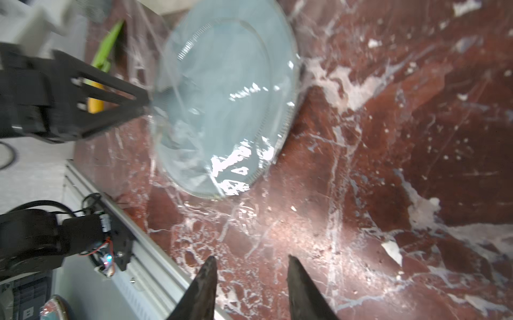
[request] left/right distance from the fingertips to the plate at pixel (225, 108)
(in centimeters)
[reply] 3.1 to the left
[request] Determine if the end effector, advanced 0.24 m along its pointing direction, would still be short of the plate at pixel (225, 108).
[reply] no
